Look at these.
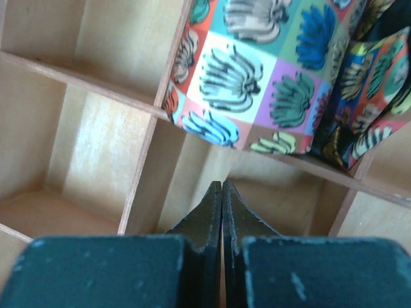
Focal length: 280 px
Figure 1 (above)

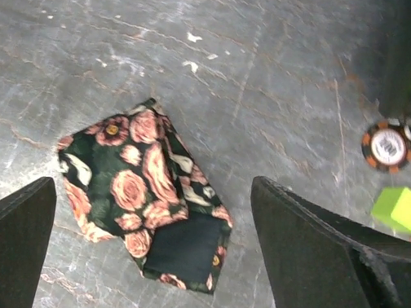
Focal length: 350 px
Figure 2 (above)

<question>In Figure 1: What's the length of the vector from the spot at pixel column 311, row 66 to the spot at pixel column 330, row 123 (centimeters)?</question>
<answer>That's roughly 4cm.</answer>
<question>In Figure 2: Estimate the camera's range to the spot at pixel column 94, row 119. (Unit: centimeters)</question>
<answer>About 27cm.</answer>
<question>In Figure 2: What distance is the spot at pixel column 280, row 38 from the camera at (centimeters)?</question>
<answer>Depth: 30cm.</answer>
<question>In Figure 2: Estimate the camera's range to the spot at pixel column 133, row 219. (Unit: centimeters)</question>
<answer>About 22cm.</answer>
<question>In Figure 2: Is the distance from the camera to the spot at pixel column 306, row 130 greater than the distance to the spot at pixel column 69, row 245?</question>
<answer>Yep.</answer>
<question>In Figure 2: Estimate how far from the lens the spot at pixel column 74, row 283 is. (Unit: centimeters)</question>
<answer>That's 25cm.</answer>
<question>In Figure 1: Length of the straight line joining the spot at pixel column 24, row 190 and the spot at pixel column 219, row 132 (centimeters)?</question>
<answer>Close to 15cm.</answer>
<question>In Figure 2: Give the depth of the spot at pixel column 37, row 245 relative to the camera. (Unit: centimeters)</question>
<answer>12cm from the camera.</answer>
